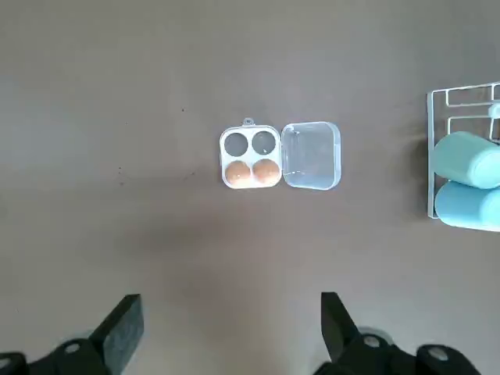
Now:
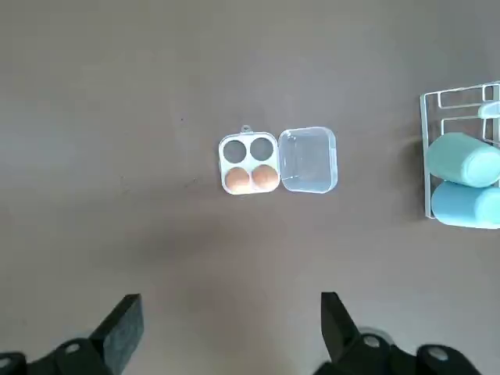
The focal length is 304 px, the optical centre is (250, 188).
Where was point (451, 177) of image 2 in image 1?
[456, 178]
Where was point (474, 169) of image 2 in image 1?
[481, 170]
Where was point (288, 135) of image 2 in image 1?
[291, 129]
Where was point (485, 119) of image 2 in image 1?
[493, 119]
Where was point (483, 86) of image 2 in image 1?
[492, 84]
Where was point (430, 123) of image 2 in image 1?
[436, 121]
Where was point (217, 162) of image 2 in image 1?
[218, 155]
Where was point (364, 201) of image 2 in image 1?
[366, 199]
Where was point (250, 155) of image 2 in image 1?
[252, 149]
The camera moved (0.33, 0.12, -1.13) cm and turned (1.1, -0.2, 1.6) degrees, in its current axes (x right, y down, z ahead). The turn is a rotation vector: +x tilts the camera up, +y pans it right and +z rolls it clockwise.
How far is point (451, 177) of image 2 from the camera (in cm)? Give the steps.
In image 1: (456, 178)
Lens distortion: small
Corrected for the turn = (456, 178) rotated by (-1.1, 0.2, -1.6) degrees = (457, 178)
Parallax in x = 457 − 451 = 6 px, too small to triangulate
Estimated depth ≈ 46.6 cm
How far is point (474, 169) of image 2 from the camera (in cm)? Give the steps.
In image 1: (481, 170)
Lens distortion: small
Corrected for the turn = (481, 170) rotated by (-1.1, 0.2, -1.6) degrees = (482, 169)
Parallax in x = 482 − 474 = 8 px, too small to triangulate
Estimated depth ≈ 42.6 cm
